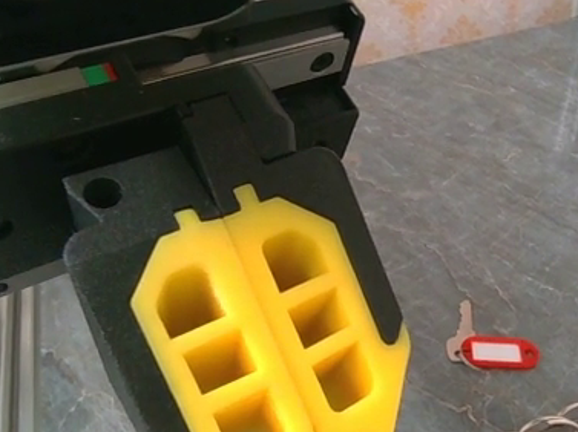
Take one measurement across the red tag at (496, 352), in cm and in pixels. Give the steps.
Real span ≈ 4.9 cm
Edge pixels: (461, 351), (538, 354)
Span in pixels = sqrt((538 - 461)^2 + (354 - 351)^2) = 77 px
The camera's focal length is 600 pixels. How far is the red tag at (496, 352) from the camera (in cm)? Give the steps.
Distance from the camera = focal length * real span / span in pixels = 600 * 4.9 / 77 = 38.2 cm
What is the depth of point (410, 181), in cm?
51.1
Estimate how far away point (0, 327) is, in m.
0.42
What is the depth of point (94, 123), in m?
0.10
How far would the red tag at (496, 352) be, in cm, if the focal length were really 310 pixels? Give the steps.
Distance from the camera = focal length * real span / span in pixels = 310 * 4.9 / 77 = 19.7 cm
